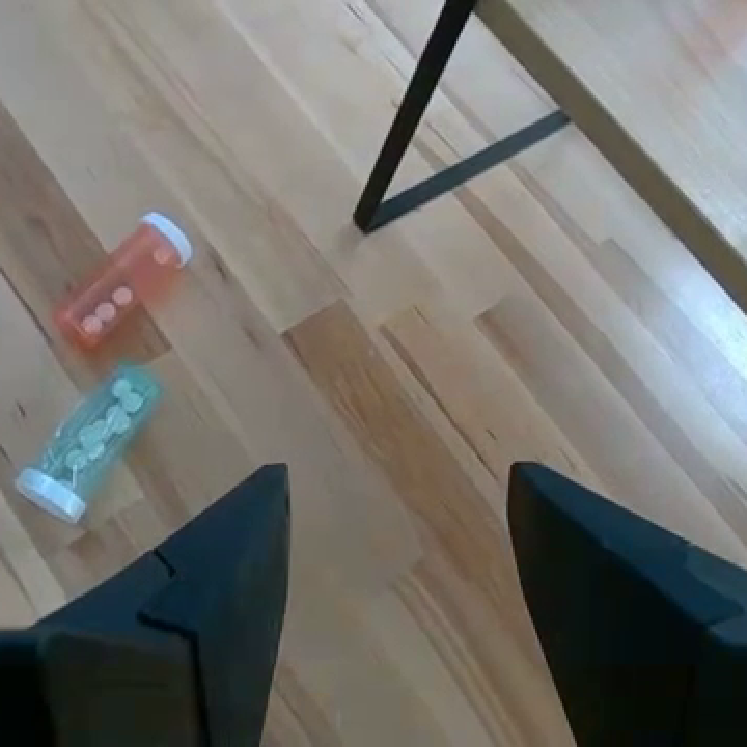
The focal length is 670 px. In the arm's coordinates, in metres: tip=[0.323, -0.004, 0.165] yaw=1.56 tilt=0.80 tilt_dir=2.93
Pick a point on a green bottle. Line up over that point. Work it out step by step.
Green bottle: at (88, 440)
Where the gripper would land: (283, 598)
Error right in the picture ≈ -0.081 m
Error up in the picture ≈ 0.054 m
Picture right, in the arm's axes = (cos(yaw), sin(yaw)) = (cos(1.56), sin(1.56)) = (0.011, 1.000)
Picture up, in the arm's axes = (-sin(yaw), cos(yaw)) = (-1.000, 0.011)
Move = error right · picture right + error up · picture up = -0.081 · (0.011, 1.000) + 0.054 · (-1.000, 0.011) = (-0.055, -0.080) m
New position = tip + move = (0.323, -0.004) + (-0.055, -0.080) = (0.268, -0.084) m
Length of the move = √((-0.055)² + (-0.080)²) = 0.097 m
Lined up before moving (within 0.02 m)? 0.097 ≥ 0.02, so no
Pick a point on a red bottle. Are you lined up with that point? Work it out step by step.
Red bottle: at (117, 285)
Where the gripper would land: (283, 598)
Error right in the picture ≈ -0.082 m
Error up in the picture ≈ 0.130 m
Picture right, in the arm's axes = (cos(yaw), sin(yaw)) = (cos(1.56), sin(1.56)) = (0.011, 1.000)
Picture up, in the arm's axes = (-sin(yaw), cos(yaw)) = (-1.000, 0.011)
Move = error right · picture right + error up · picture up = -0.082 · (0.011, 1.000) + 0.130 · (-1.000, 0.011) = (-0.131, -0.081) m
New position = tip + move = (0.323, -0.004) + (-0.131, -0.081) = (0.192, -0.085) m
Length of the move = √((-0.131)² + (-0.081)²) = 0.154 m
Lined up (within 0.02 m)? 0.154 ≥ 0.02, so no
